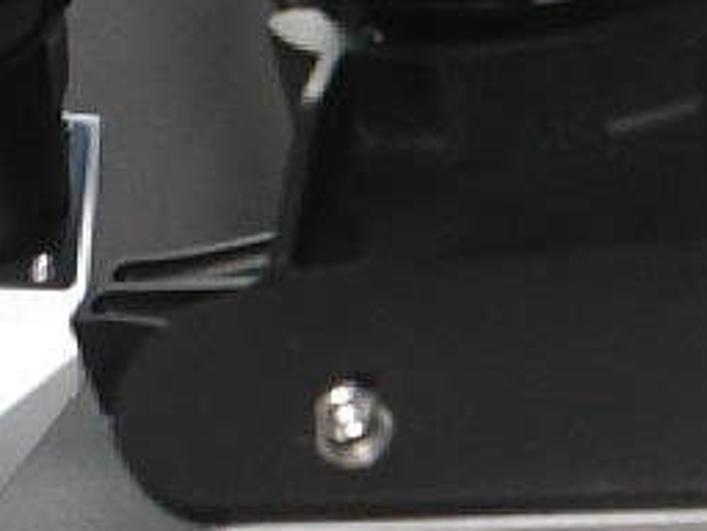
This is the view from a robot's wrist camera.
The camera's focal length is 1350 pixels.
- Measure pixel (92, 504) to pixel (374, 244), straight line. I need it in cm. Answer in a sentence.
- Pixel (92, 504) and pixel (374, 244) sit about 123.5 cm from each other.
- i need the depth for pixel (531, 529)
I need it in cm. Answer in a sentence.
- The depth of pixel (531, 529) is 9.9 cm.
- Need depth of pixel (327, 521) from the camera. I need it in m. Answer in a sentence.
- Pixel (327, 521) appears at a camera distance of 0.102 m.
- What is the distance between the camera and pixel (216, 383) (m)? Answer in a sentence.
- Along the camera's viewing axis, pixel (216, 383) is 0.113 m out.
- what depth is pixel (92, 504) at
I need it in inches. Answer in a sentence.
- Measured from the camera, pixel (92, 504) is 51.7 in away.
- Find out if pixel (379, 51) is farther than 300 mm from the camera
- Nope
